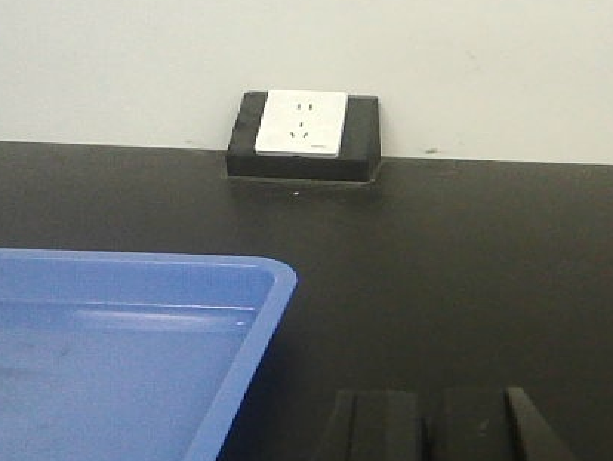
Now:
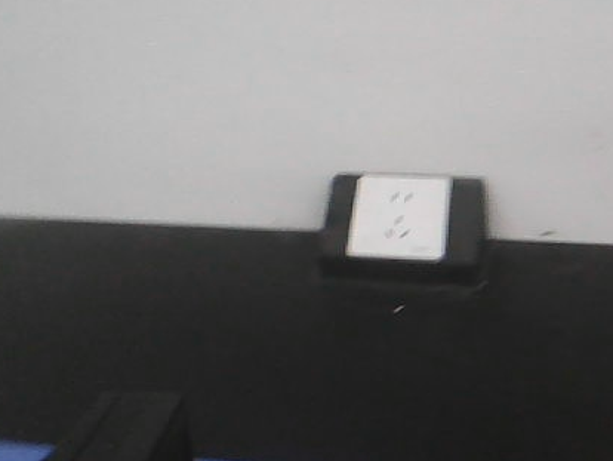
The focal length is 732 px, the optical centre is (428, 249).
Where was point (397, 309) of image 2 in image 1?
[294, 194]
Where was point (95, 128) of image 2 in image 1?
[19, 44]
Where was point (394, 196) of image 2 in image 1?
[297, 105]
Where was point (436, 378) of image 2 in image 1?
[324, 229]
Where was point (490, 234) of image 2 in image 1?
[381, 151]
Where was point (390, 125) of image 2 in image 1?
[294, 47]
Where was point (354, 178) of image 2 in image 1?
[262, 94]
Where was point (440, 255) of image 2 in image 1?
[336, 152]
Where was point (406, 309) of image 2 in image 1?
[302, 194]
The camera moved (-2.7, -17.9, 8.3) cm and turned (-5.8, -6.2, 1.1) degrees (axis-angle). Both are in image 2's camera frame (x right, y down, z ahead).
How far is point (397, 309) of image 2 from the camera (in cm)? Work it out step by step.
In image 1: (294, 194)
Lens distortion: small
With the camera's turn undone = (294, 194) rotated by (5.8, 6.2, -1.1) degrees = (372, 122)
Disparity in y = 122 - 309 = -187 px
Pixels from centre = 122 - 249 = -127 px
Depth = (focal length · move down - pixels from centre · move ahead) / disparity = (732 · (-17.9) - (-127) · 8.3) / (-187) = (-13102.8 - (-1054.1)) / (-187) = -12048.7 / (-187) = 64.4 cm
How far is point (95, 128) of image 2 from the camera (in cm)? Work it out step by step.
In image 1: (19, 44)
Lens distortion: small
With the camera's turn undone = (19, 44) rotated by (5.8, 6.2, -1.1) degrees = (102, -18)
Disparity in y = -18 - 128 = -146 px
Pixels from centre = -18 - 249 = -267 px
Depth = (focal length · move down - pixels from centre · move ahead) / disparity = (732 · (-17.9) - (-267) · 8.3) / (-146) = (-13102.8 - (-2216.1)) / (-146) = -10886.7 / (-146) = 74.6 cm
